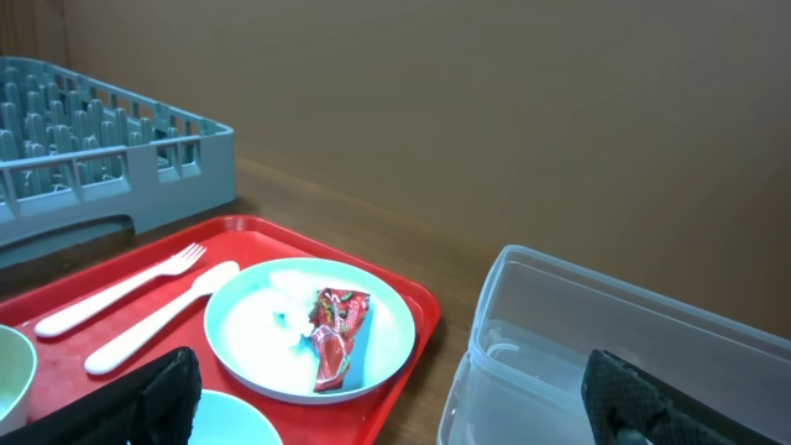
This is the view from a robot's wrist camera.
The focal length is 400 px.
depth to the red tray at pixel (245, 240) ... 48.4 centimetres
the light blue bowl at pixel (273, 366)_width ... 17.7 centimetres
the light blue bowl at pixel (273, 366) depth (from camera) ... 31.6 centimetres
